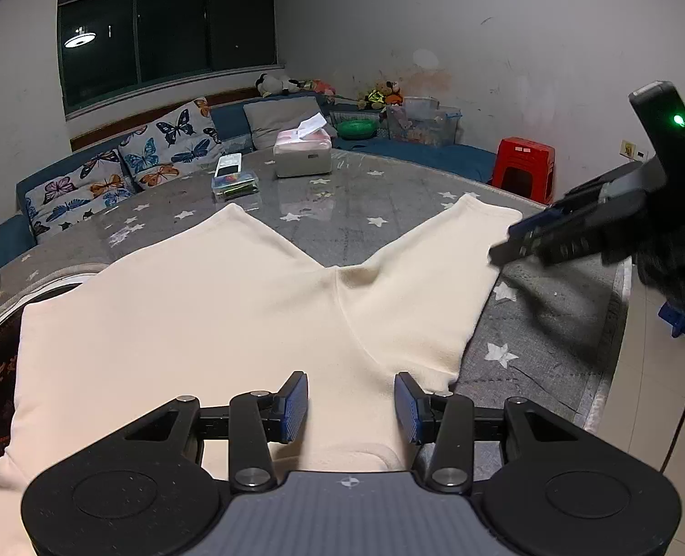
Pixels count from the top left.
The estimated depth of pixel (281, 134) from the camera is 524mm.
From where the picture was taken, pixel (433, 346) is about 188mm away.
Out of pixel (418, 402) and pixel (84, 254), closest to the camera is pixel (418, 402).
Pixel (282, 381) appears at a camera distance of 178mm.
